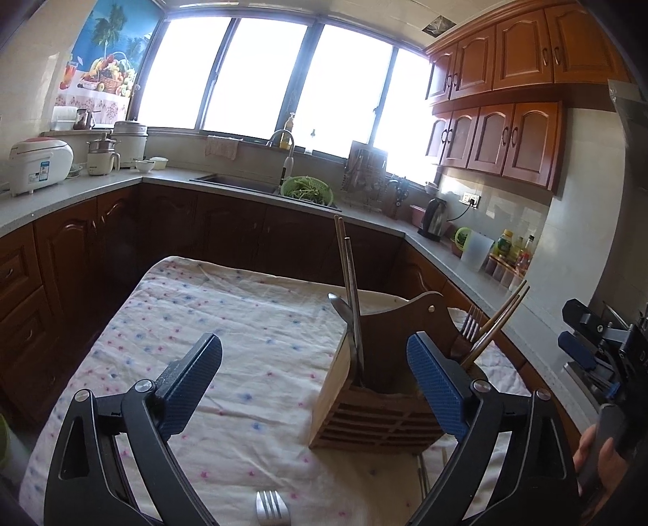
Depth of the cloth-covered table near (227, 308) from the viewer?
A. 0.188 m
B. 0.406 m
B
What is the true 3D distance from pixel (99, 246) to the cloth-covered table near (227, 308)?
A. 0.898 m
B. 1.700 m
A
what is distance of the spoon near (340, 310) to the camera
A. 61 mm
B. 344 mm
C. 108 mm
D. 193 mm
D
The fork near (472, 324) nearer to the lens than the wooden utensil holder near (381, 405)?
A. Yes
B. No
B
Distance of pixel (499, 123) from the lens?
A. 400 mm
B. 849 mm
B
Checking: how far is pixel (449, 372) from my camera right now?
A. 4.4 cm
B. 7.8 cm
B
